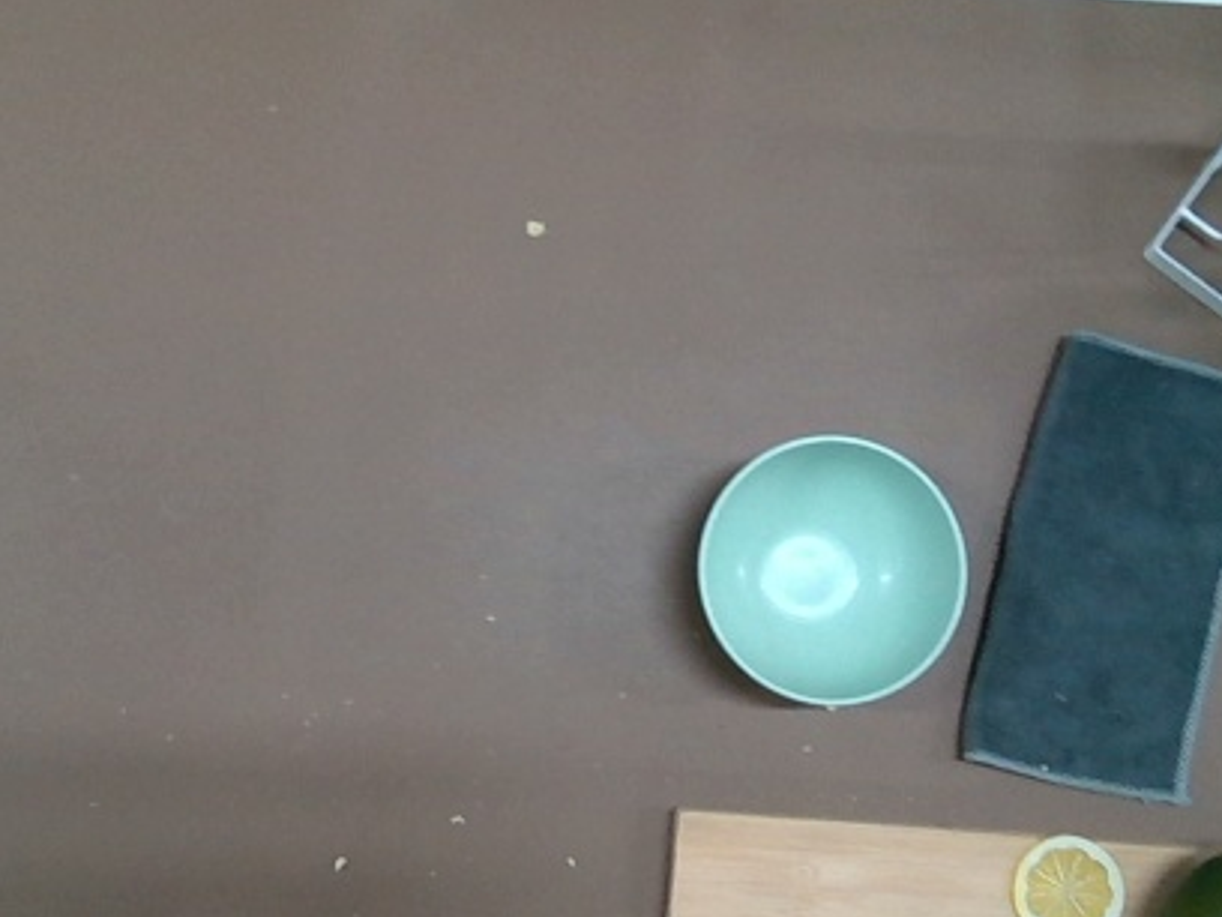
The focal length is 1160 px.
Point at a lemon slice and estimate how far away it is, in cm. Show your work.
Position in the image: (1070, 888)
Opposite edges: (1018, 866), (1117, 916)
Size in the image = √((1117 − 1018)² + (916 − 866)²) = 111 px
Real size ≈ 5.8 cm
Distance = focal length × real size ÷ size in the image = 1160 × 5.8 ÷ 111 = 60.6 cm
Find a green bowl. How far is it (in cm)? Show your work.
Position in the image: (831, 540)
Opposite edges: (737, 475), (928, 666)
Size in the image = √((928 − 737)² + (666 − 475)²) = 270 px
Real size ≈ 13.4 cm
Distance = focal length × real size ÷ size in the image = 1160 × 13.4 ÷ 270 = 57.6 cm
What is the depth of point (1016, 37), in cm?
63.9
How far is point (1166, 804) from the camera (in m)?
0.618
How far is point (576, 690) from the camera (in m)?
0.618
